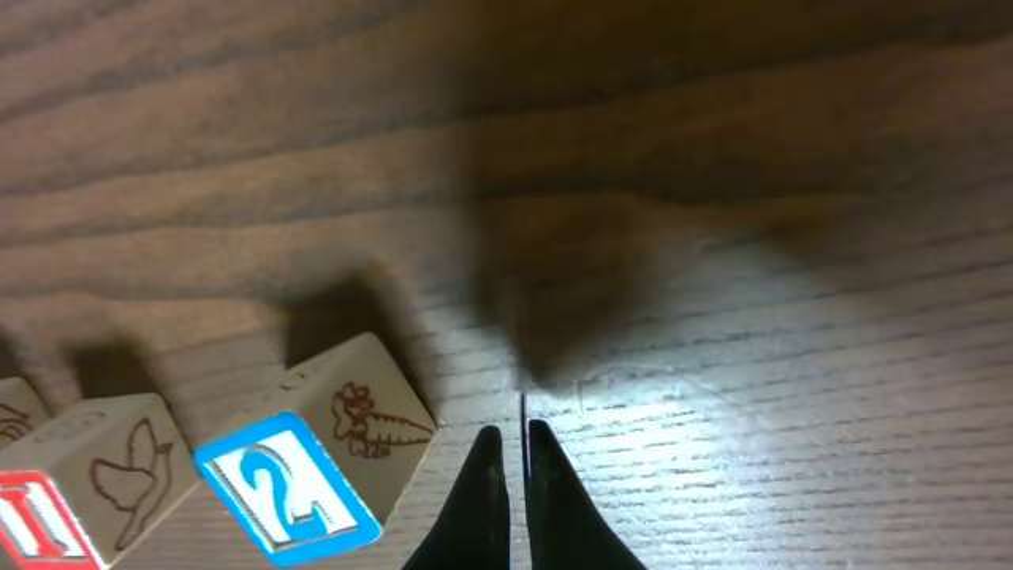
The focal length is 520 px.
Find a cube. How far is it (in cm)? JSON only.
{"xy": [22, 410], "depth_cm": 14.4}
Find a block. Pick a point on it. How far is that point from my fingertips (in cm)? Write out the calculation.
Where the fingertips would meet: at (500, 471), depth ≈ 9.5 cm
Block: at (307, 464), depth ≈ 8.9 cm
Ahead = object depth - fingertip depth = 8.9 - 9.5 = -0.6 cm
Right of the fingertips ≈ -3.3 cm
Down from the fingertips ≈ -0.3 cm
Distance = sqrt(ahead^2 + right^2 + down^2) = sqrt((-0.6)^2 + (-3.3)^2 + (-0.3)^2) = 3.4 cm
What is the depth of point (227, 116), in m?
0.103
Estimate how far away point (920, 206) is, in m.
0.080
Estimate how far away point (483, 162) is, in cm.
9.4
